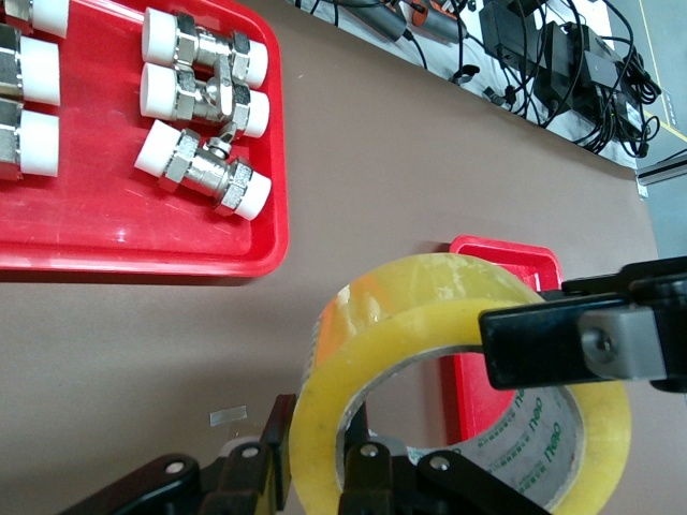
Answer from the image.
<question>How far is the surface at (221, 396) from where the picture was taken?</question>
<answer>about 35 cm</answer>
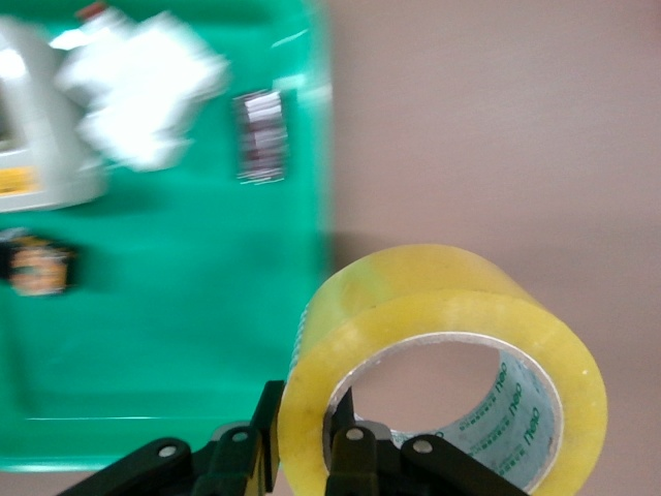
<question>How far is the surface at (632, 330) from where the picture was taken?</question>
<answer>about 29 cm</answer>
